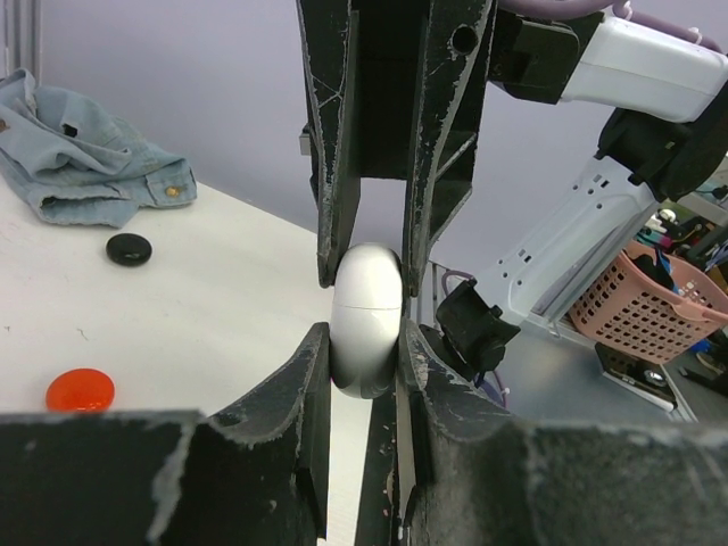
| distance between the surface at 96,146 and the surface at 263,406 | 617 millimeters |
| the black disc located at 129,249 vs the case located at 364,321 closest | the case |
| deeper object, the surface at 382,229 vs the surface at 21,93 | the surface at 382,229 |
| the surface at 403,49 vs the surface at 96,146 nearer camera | the surface at 403,49 |
